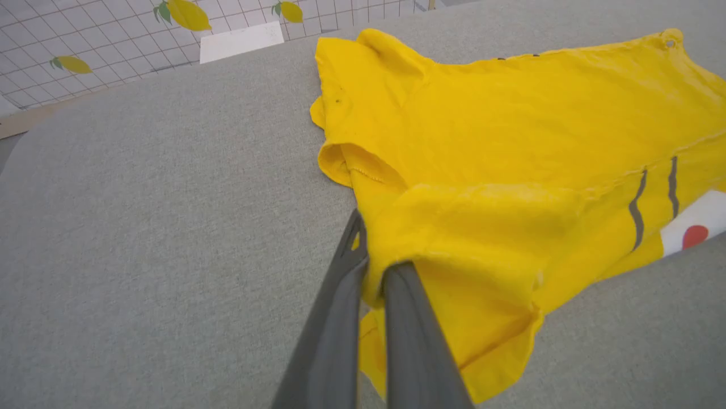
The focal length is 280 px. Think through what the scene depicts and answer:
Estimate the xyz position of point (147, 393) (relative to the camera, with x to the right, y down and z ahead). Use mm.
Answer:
(-140, 130, 171)

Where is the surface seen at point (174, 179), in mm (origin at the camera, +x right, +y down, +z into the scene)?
(-168, -14, 244)

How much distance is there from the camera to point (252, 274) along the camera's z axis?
20.1cm

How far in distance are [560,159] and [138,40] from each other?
37.81 inches

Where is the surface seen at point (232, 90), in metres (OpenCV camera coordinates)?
(-0.142, -0.115, 0.301)

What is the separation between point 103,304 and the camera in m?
0.198

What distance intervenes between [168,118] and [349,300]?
314 millimetres

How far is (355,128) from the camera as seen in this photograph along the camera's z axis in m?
0.235

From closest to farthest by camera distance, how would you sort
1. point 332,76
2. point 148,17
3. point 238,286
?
point 238,286, point 332,76, point 148,17

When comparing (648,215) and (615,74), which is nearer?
(648,215)

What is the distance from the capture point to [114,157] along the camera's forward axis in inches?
10.42

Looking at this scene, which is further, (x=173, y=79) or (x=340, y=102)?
(x=173, y=79)

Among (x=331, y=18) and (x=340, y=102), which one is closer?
(x=340, y=102)

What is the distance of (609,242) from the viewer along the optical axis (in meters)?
0.167

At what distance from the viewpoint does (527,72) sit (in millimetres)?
281

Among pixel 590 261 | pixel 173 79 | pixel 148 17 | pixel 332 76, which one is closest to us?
pixel 590 261

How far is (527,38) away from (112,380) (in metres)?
0.501

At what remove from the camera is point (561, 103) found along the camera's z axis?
0.259m

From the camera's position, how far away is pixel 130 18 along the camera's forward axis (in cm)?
64.9

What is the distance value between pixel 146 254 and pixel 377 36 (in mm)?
296

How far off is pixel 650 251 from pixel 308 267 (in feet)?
0.810

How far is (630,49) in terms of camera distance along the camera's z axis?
295 millimetres

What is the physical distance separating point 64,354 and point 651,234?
0.430 m
